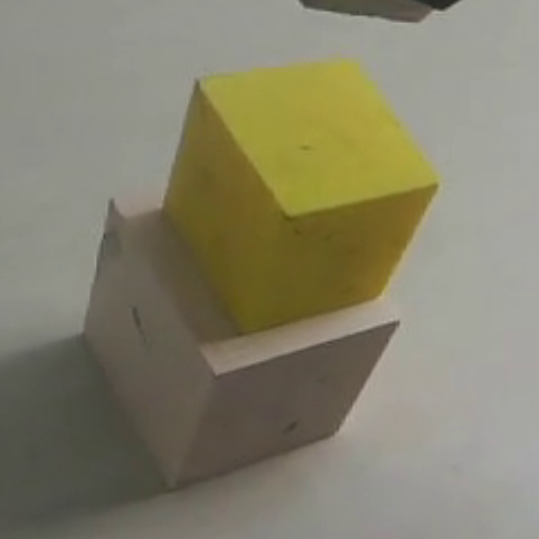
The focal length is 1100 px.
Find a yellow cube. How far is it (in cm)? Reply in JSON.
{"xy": [302, 187], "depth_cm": 32.7}
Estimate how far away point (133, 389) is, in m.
0.412
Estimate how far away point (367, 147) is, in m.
0.346
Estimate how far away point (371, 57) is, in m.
0.616
